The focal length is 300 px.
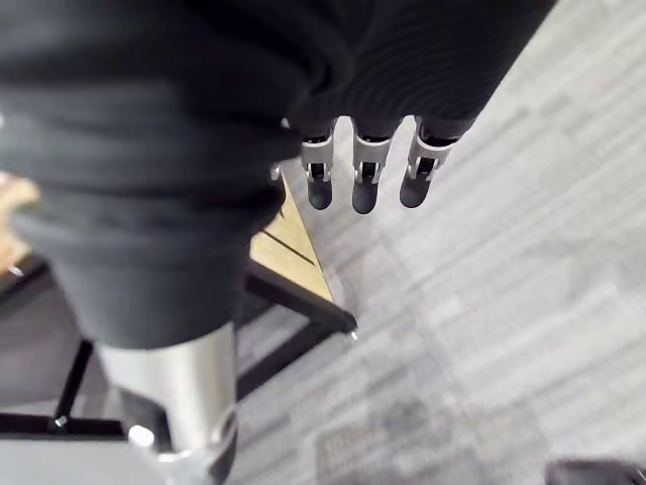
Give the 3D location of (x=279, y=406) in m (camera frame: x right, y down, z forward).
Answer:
(-0.101, 0.414, 0.830)

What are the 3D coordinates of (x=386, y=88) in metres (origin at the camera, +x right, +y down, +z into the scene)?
(0.018, -0.044, 0.080)

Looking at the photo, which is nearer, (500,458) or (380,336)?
(500,458)

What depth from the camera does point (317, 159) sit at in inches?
6.35

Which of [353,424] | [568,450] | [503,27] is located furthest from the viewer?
[353,424]

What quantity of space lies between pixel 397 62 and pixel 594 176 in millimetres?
789

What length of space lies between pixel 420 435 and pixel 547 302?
36.5cm

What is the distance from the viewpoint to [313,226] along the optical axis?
3.345ft

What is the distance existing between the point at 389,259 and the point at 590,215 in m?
0.419

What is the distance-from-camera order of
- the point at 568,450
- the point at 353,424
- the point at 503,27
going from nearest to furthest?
1. the point at 503,27
2. the point at 568,450
3. the point at 353,424

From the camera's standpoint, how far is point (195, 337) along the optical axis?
0.066m

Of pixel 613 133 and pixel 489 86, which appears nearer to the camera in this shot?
pixel 489 86

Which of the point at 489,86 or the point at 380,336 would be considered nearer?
the point at 489,86

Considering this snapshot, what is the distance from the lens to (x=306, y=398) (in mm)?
796

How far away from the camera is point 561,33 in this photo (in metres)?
0.780

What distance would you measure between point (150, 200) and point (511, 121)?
946mm

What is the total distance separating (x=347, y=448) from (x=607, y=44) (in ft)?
3.700

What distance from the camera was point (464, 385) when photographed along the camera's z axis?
2.015 ft

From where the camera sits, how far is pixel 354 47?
0.202ft

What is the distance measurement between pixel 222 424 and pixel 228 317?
0.099ft

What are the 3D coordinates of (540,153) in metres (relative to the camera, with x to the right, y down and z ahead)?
(0.516, -0.234, 0.700)

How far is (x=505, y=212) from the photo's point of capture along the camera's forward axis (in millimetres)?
694

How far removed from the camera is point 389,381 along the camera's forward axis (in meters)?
0.697
